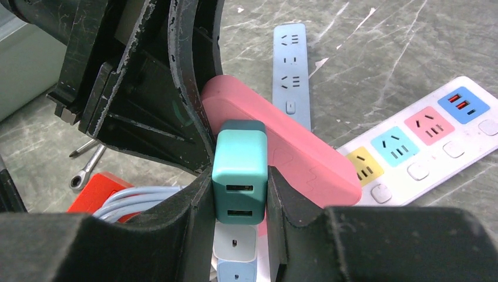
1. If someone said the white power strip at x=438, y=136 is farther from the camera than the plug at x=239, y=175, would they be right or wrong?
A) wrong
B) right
B) right
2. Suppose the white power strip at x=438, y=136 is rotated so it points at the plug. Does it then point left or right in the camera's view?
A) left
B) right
A) left
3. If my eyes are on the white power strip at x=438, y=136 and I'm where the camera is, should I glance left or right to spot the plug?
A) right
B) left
B) left
